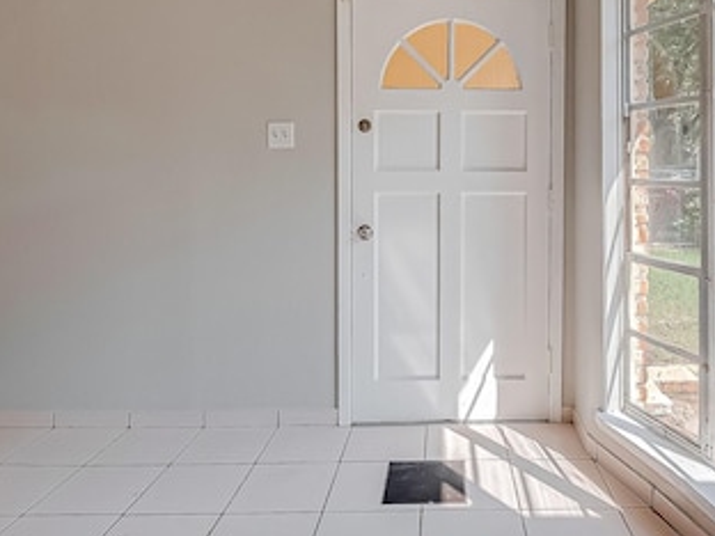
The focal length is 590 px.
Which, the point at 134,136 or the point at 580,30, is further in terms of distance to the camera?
the point at 134,136

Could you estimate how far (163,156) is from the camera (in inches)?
111

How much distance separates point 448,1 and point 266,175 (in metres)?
1.16

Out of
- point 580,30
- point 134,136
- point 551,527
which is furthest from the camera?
point 134,136

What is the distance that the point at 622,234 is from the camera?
2260 millimetres

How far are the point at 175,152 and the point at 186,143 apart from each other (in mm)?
67

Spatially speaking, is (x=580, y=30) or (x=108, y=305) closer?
(x=580, y=30)

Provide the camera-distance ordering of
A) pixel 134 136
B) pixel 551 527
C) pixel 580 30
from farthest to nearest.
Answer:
pixel 134 136 > pixel 580 30 > pixel 551 527

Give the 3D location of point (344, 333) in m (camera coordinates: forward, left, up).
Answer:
(2.81, 0.03, -0.28)

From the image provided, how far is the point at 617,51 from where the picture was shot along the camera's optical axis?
2168 millimetres

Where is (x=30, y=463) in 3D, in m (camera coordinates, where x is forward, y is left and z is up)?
(2.76, 1.27, -0.75)

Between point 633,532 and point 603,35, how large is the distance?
1.82 m

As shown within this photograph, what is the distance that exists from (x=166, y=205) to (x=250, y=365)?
0.84m

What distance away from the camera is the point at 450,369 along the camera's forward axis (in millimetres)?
2792

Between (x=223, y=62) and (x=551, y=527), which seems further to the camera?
(x=223, y=62)

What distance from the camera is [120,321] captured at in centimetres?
297

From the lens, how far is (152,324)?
2.95 meters

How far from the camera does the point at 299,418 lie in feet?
9.56

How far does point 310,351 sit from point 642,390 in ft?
4.81

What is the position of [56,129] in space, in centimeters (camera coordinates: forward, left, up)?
(288, 134, 66)

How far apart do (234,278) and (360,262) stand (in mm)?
581

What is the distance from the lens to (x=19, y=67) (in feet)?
9.37

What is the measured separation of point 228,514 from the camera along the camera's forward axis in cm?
225
